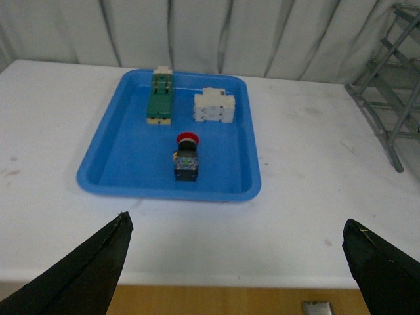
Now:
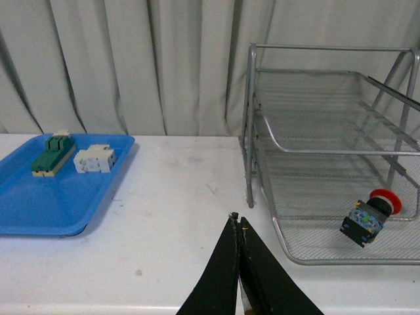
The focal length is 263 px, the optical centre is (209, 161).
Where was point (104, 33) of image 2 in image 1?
out of view
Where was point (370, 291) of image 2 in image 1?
hidden
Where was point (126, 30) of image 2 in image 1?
out of view
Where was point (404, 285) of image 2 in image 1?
hidden
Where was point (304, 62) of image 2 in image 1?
out of view
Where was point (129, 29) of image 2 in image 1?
out of view
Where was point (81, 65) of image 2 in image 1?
out of view
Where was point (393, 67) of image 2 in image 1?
out of view
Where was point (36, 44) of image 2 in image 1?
out of view
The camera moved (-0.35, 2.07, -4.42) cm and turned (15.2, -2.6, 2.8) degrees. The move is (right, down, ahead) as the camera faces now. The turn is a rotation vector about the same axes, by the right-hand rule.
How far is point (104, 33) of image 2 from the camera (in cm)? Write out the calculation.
Same point in image 1: out of view, so can't triangulate
Estimated depth ~ 56.0 cm
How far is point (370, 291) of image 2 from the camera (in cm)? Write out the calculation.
Same point in image 1: hidden, so can't triangulate
Estimated depth ~ 34.9 cm
